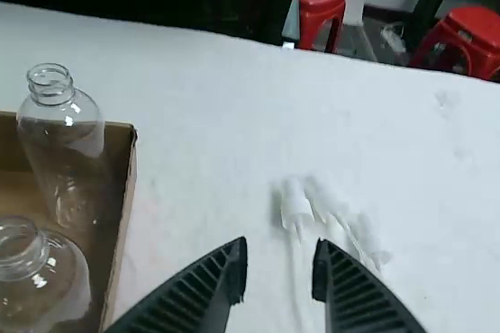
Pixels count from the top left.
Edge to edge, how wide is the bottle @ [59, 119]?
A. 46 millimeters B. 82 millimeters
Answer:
A.
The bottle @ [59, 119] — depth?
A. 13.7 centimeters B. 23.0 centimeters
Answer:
B.
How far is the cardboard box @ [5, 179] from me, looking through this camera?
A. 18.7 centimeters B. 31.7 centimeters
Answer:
B.
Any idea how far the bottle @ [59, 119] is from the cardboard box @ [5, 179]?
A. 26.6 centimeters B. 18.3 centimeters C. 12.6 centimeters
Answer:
C.
